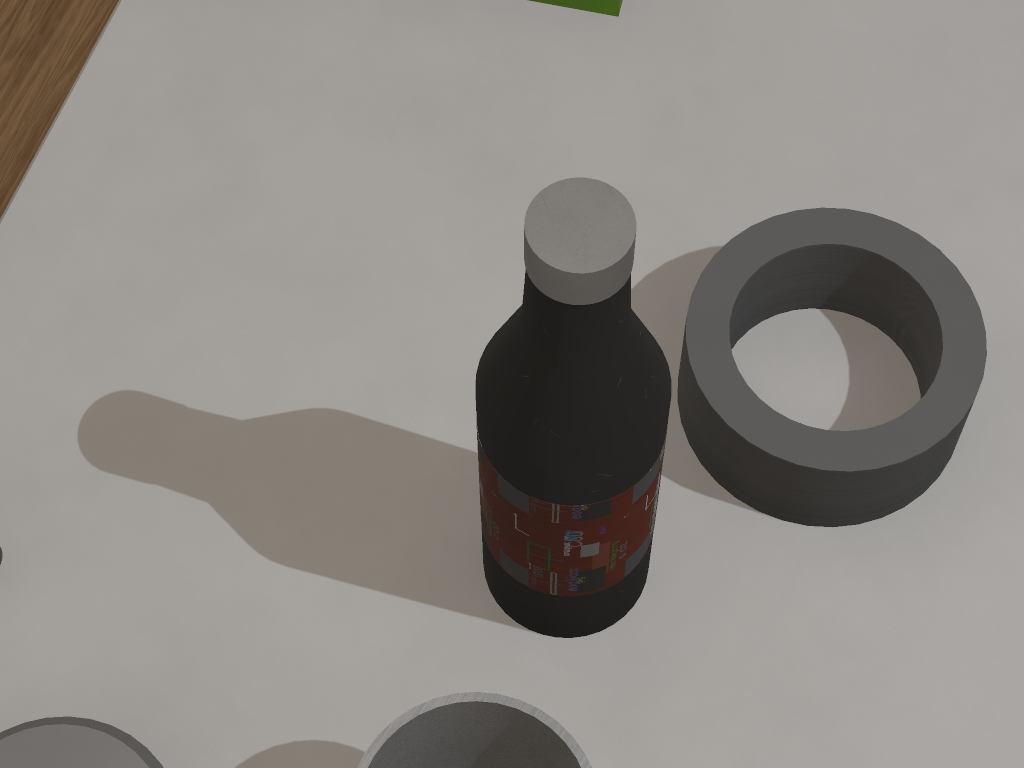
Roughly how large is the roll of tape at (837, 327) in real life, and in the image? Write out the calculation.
Physical size ~ 11.6 cm
Edge pixels: (799, 523), (861, 212)
Size in pixels = sqrt((861 - 799)**2 + (523 - 212)**2) = 317 px
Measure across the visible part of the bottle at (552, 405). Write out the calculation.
Physical size ~ 5.8 cm
Edge pixels: (476, 396), (667, 419)
Size in pixels = sqrt((667 - 476)**2 + (419 - 396)**2) = 192 px
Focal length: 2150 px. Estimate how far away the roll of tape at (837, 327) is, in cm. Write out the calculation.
Distance = focal length * physical size / size in pixels = 2150 * 11.6 / 317 = 78.7 cm
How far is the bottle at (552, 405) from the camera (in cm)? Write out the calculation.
Distance = focal length * physical size / size in pixels = 2150 * 5.8 / 192 = 64.9 cm
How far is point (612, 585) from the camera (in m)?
0.73
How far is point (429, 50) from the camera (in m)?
0.88
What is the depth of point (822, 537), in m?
0.78
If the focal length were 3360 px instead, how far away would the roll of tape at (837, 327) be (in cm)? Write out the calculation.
Distance = focal length * physical size / size in pixels = 3360 * 11.6 / 317 = 123.0 cm
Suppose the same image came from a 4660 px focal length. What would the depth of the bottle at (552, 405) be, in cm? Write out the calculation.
Distance = focal length * physical size / size in pixels = 4660 * 5.8 / 192 = 140.8 cm
